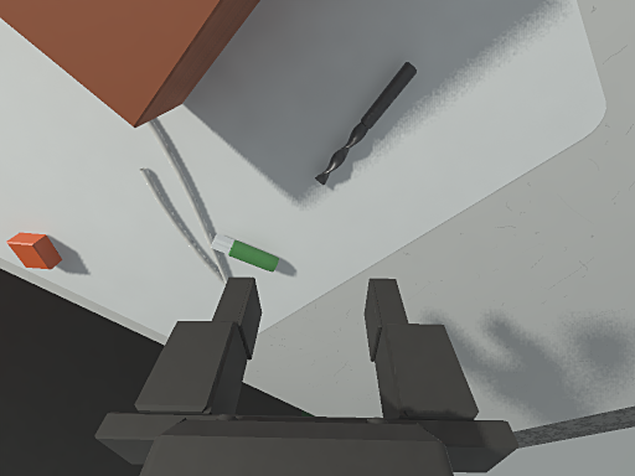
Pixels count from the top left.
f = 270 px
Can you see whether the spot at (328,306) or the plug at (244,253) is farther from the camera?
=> The spot at (328,306)
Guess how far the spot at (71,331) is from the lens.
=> Approx. 51.9 cm
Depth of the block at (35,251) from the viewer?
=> Approx. 22.5 cm
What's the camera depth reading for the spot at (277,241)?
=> Approx. 23.0 cm
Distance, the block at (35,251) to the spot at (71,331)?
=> Approx. 41.3 cm
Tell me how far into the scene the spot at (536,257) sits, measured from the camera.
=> Approx. 23.4 cm
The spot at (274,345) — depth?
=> Approx. 32.8 cm
